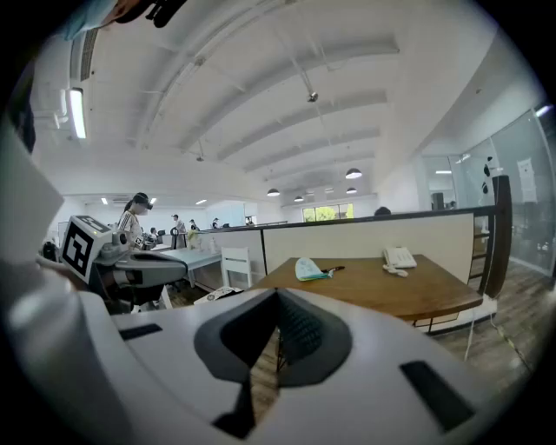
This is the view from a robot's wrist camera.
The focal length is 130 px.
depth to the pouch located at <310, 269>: 0.70 meters
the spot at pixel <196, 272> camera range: 2.00 meters
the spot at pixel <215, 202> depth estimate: 4.96 meters
